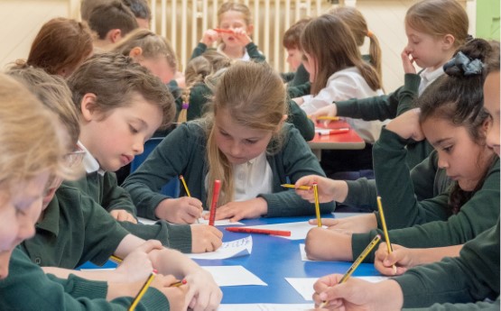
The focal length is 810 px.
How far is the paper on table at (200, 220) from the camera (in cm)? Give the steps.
Opposite edges: (139, 220), (242, 222)
Physical size across the view: about 28.6 cm
Size in pixels = sqrt((242 - 139)^2 + (222 - 220)^2) = 103 px
Depth = focal length * physical size / size in pixels = 810 * 28.6 / 103 = 224.9 cm
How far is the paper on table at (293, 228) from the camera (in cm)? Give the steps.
Opposite edges: (249, 227), (308, 221)
Physical size across the view: about 15.7 cm
Size in pixels = sqrt((308 - 249)^2 + (227 - 221)^2) = 59 px
Depth = focal length * physical size / size in pixels = 810 * 15.7 / 59 = 215.5 cm
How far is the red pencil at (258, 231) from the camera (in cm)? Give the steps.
Opposite edges: (226, 228), (291, 233)
Physical size across the view: about 16.5 cm
Size in pixels = sqrt((291 - 226)^2 + (233 - 228)^2) = 65 px
Depth = focal length * physical size / size in pixels = 810 * 16.5 / 65 = 205.6 cm
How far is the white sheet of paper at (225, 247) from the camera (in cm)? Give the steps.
Opposite edges: (188, 256), (252, 238)
Physical size across the view: about 14.9 cm
Size in pixels = sqrt((252 - 188)^2 + (256 - 238)^2) = 66 px
Depth = focal length * physical size / size in pixels = 810 * 14.9 / 66 = 182.9 cm
